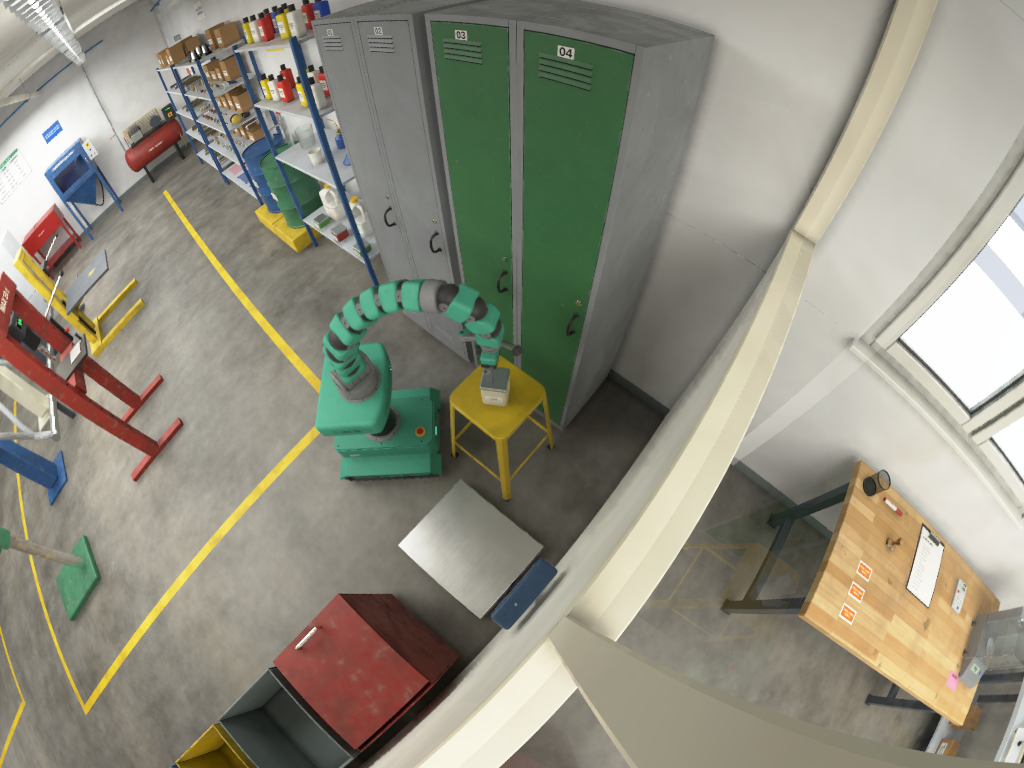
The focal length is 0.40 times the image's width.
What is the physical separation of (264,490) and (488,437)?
4.325 ft

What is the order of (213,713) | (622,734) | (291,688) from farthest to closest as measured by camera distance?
1. (213,713)
2. (291,688)
3. (622,734)

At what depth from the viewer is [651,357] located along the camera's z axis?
1884 mm

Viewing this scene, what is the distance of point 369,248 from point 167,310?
216.8 centimetres

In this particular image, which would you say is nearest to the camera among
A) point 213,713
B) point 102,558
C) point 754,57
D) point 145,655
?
point 754,57

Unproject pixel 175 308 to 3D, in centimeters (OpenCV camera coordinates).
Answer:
(-291.6, -65.4, 263.5)

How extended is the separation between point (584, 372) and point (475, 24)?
1.313 metres

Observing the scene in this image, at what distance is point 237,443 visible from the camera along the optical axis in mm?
2071

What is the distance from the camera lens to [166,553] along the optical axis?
5.607ft

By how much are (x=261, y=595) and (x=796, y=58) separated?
117.27 inches

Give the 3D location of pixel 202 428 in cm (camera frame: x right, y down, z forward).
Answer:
(-202.5, 29.1, 211.4)

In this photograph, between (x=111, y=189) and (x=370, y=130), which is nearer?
(x=370, y=130)

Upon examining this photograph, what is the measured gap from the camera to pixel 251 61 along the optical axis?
2041mm

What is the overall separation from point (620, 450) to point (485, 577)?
3.074 ft

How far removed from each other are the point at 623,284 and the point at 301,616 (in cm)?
211.5

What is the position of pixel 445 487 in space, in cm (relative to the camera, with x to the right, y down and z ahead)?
(-33.3, 51.8, 197.1)

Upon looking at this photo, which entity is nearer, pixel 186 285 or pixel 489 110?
pixel 489 110

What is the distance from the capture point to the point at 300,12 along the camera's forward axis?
1.035m

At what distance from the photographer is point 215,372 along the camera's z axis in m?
2.315

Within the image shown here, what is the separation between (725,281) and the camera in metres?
1.281

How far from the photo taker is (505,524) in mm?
1805

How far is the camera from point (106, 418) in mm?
1548

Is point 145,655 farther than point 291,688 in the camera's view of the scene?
Yes
